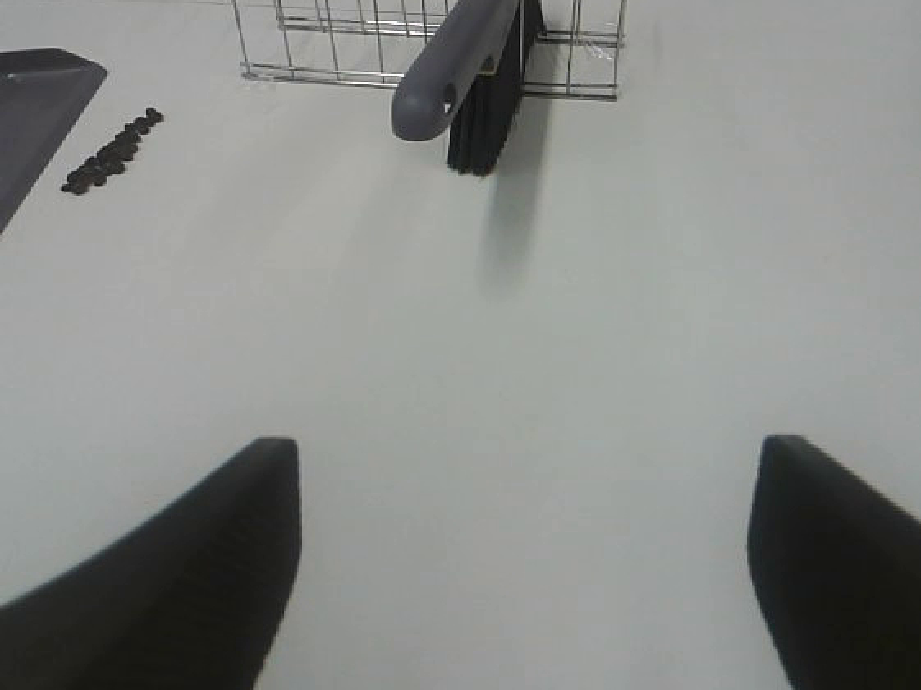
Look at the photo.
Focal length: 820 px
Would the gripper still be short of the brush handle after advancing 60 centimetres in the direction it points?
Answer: No
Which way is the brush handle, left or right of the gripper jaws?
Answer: Left
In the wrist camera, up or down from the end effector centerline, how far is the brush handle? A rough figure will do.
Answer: Up by 3 centimetres
